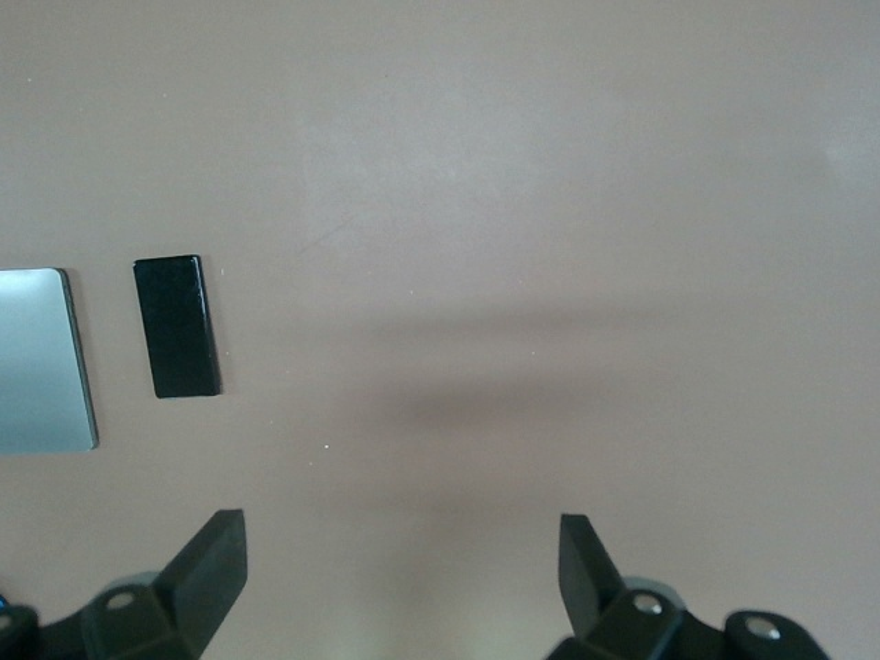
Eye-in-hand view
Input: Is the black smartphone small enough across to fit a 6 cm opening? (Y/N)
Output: N
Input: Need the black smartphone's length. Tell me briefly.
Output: Roughly 15.8 cm.
